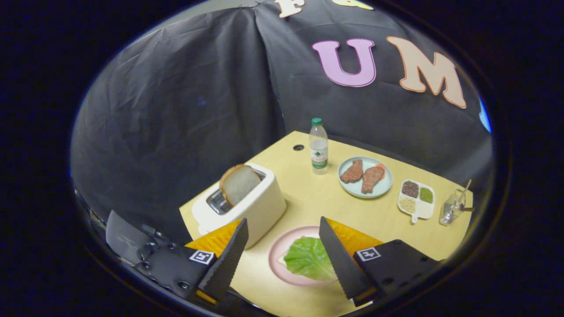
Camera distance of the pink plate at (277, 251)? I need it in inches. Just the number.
11.4
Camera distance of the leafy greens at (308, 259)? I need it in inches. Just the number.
10.0
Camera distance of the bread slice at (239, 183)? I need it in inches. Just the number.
11.5
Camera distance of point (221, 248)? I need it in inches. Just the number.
3.1
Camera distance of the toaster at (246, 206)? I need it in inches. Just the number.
10.4
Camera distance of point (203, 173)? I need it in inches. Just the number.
28.4
